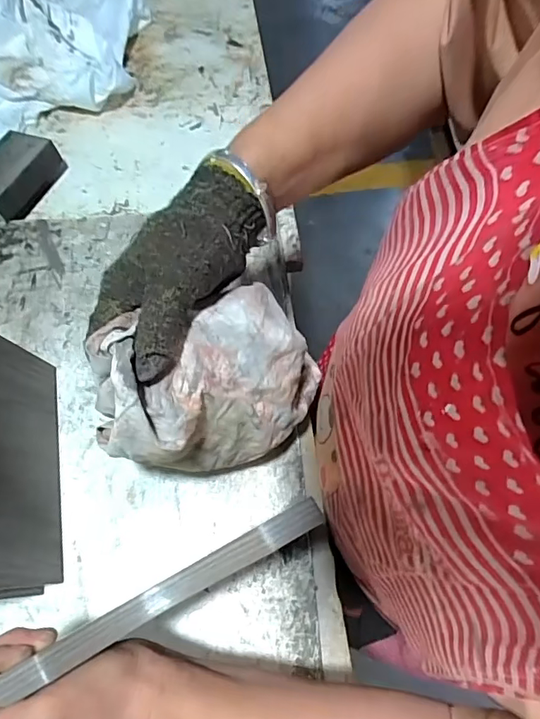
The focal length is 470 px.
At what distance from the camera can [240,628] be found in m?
0.342

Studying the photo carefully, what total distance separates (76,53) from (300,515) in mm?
614

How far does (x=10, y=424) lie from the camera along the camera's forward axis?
34.9cm

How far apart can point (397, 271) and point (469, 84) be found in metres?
0.156

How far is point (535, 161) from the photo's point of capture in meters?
0.185

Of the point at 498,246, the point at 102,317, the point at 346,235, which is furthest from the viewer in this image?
the point at 346,235

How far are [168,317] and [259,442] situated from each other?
0.407ft

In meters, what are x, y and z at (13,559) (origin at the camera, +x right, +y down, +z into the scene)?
(-0.182, 0.142, 0.304)

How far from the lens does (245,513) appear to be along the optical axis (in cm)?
38.5

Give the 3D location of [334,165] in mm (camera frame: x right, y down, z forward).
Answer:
(39, -121, 328)

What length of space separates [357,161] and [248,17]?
0.458 metres

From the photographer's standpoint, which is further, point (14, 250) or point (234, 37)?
point (234, 37)

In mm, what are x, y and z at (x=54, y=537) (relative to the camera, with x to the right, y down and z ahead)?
(-176, 145, 355)

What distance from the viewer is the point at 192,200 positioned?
0.918 feet

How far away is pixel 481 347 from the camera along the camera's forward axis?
5.55 inches

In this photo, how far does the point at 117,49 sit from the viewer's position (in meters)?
0.624

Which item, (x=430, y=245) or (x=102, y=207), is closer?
(x=430, y=245)

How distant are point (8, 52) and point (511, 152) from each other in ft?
2.131

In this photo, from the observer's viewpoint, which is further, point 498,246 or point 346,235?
point 346,235

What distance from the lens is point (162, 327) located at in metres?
0.264

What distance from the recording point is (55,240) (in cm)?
49.7

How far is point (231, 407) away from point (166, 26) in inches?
23.44

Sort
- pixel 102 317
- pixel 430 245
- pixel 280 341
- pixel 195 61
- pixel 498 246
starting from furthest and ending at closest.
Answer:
pixel 195 61 → pixel 280 341 → pixel 102 317 → pixel 430 245 → pixel 498 246
